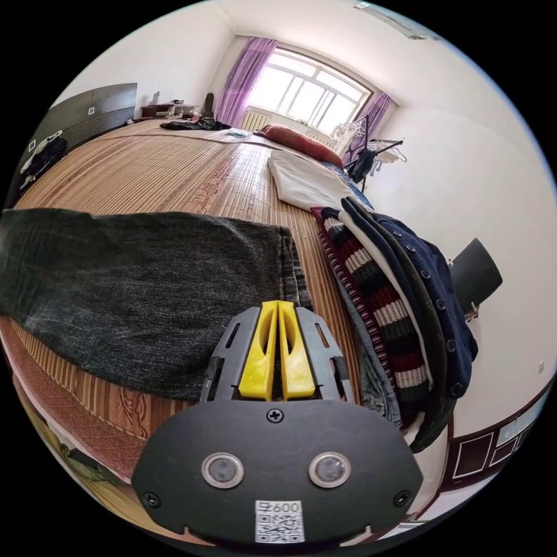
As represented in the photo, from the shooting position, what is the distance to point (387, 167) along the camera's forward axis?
2132 mm

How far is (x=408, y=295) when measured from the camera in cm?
16.0

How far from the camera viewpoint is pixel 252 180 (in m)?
0.375

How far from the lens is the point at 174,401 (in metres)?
0.096

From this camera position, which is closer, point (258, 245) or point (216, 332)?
point (216, 332)

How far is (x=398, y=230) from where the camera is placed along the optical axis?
237 millimetres

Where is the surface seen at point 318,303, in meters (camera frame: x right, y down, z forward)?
(0.057, 0.025, 0.230)

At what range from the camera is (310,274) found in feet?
0.836

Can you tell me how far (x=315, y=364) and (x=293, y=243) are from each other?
21.8cm

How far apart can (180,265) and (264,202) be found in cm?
24.6

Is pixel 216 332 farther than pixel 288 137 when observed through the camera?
No

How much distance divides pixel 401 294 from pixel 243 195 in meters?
0.341

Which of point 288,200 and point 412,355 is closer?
point 412,355

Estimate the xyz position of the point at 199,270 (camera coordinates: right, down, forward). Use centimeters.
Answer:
(-8.9, -1.7, 16.9)

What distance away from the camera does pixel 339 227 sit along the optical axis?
0.244 meters

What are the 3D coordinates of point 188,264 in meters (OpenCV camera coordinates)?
(-0.102, -0.023, 0.168)

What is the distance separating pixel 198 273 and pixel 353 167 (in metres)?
2.737

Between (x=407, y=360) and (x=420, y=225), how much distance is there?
8.220ft

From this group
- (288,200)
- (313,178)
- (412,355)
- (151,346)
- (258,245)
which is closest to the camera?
(151,346)

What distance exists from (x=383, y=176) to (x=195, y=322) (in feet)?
11.606

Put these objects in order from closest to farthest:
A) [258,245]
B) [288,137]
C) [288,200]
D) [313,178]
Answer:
1. [258,245]
2. [288,200]
3. [313,178]
4. [288,137]

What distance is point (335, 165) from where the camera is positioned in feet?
3.416

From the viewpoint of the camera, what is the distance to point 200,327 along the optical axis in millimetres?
133
